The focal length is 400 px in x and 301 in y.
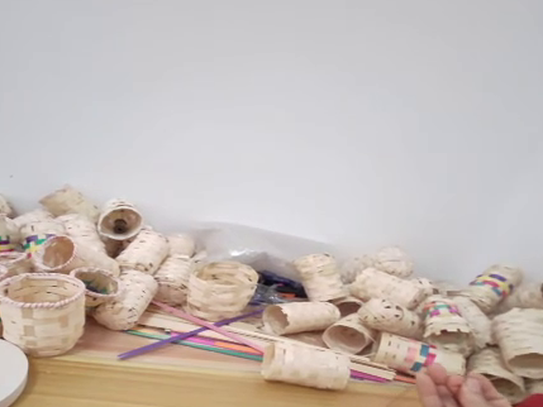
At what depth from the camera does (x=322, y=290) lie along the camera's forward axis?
652 mm

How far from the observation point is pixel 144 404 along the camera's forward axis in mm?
342

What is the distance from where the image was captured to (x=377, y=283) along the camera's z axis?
649 millimetres

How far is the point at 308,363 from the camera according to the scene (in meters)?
0.430

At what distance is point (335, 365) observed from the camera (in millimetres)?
437

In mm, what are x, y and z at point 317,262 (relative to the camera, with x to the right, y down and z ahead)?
(76, 128, 662)

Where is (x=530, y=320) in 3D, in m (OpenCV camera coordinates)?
(0.353, 0.215, 0.571)

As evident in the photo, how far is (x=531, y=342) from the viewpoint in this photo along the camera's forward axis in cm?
51.6

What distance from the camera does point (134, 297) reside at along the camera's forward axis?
503 mm

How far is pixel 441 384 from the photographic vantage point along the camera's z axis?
0.316 m

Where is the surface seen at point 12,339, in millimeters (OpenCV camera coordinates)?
(-279, 189, 366)

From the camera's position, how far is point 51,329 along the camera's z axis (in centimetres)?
37.4
